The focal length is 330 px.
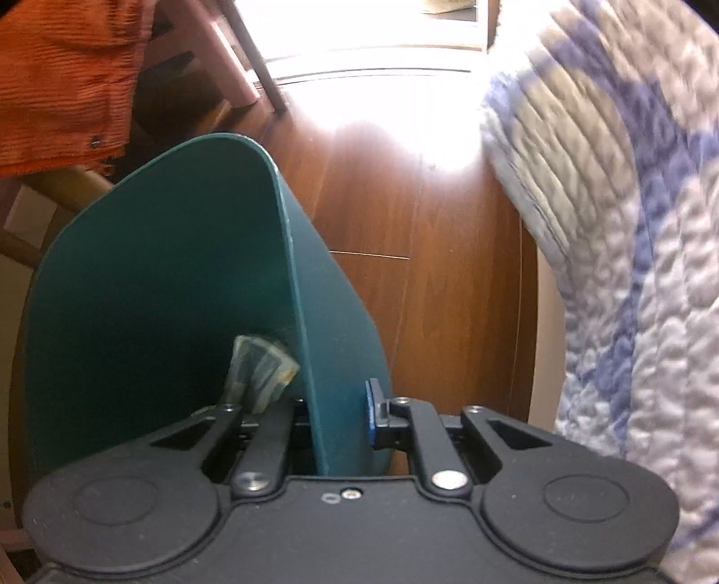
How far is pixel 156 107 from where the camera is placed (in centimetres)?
59.1

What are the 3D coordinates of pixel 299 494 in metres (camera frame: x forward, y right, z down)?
(0.052, -0.009, 0.034)

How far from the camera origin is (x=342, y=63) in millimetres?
508

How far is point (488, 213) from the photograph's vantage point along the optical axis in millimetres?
376

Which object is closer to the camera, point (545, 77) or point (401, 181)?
point (545, 77)

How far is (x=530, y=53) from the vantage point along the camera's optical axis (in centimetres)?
9.4

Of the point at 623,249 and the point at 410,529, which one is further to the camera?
the point at 623,249

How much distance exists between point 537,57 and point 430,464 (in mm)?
148

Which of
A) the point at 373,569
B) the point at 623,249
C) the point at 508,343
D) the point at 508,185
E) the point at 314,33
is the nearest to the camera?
the point at 373,569

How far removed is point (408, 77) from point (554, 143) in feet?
1.603

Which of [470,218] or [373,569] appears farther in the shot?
[470,218]

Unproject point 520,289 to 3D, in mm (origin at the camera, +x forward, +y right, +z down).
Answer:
(346, 194, -18)

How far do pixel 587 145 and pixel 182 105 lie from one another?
792 mm

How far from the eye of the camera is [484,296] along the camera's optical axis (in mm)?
353

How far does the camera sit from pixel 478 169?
395 mm

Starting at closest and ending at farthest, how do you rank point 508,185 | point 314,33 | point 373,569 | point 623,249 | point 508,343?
point 373,569 < point 623,249 < point 508,185 < point 508,343 < point 314,33

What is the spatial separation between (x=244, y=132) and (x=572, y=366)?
1.899ft

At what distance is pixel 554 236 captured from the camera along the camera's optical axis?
0.401 feet

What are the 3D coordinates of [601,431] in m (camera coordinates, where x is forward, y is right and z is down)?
(0.076, 0.078, 0.040)

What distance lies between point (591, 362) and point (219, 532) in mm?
120

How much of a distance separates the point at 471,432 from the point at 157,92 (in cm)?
84.2

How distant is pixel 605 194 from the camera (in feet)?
0.276

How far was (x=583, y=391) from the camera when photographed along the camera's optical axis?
96 millimetres
